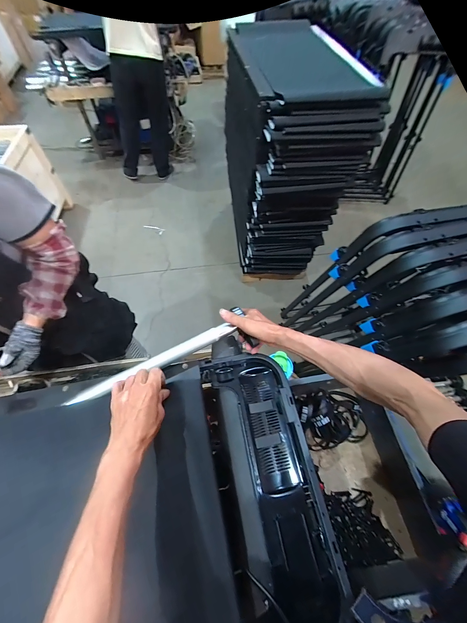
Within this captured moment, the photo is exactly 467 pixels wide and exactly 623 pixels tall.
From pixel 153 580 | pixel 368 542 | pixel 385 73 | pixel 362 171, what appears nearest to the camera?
pixel 153 580

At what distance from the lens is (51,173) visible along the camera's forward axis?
75.62 inches

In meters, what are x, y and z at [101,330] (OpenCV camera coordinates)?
(-0.503, 0.071, 0.961)

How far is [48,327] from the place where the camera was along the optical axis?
2.838 feet

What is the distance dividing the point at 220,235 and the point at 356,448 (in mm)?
1657

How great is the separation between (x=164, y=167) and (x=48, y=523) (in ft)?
8.547

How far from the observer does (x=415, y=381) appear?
1.242ft

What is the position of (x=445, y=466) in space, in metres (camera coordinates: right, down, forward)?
(0.236, 0.172, 0.281)

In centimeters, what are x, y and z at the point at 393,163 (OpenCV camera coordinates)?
(133.1, -123.1, 209.5)

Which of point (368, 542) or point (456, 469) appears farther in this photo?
point (368, 542)

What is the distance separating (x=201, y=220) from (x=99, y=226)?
793mm

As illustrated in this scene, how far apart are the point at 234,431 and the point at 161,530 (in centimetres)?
20.4

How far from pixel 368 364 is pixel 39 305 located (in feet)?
2.405

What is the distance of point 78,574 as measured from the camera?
261 millimetres

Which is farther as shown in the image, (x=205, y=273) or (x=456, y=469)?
(x=205, y=273)

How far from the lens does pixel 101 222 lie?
1963 mm

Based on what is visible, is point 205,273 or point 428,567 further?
point 205,273

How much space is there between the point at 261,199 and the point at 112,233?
4.398 ft

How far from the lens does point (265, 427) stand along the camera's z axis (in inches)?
21.95

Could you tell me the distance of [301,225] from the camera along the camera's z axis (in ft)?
4.550

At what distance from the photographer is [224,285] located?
1.888 meters

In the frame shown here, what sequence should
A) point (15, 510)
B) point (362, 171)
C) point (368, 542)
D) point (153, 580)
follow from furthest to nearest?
1. point (362, 171)
2. point (368, 542)
3. point (15, 510)
4. point (153, 580)

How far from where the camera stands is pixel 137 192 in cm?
232.9
